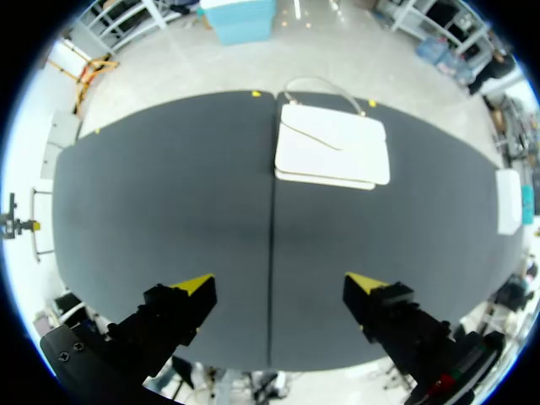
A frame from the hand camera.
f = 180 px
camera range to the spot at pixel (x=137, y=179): 327 mm
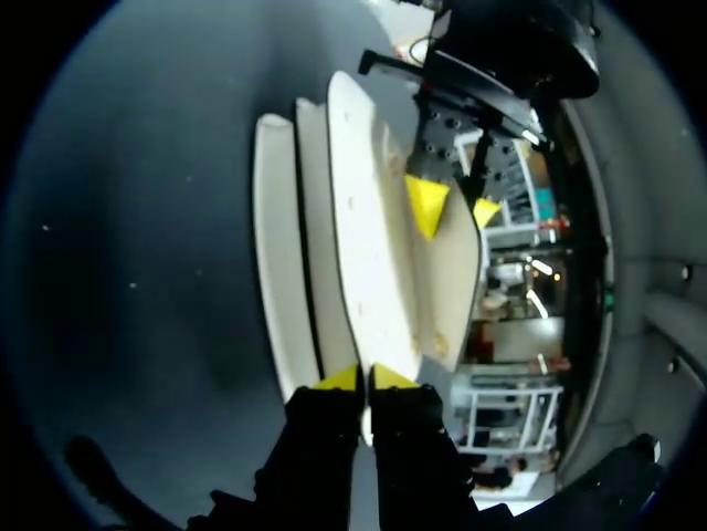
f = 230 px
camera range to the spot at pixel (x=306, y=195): 139 mm
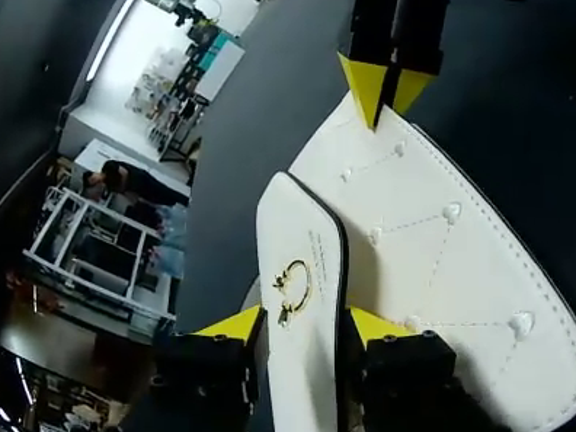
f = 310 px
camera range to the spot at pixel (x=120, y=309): 2823 mm
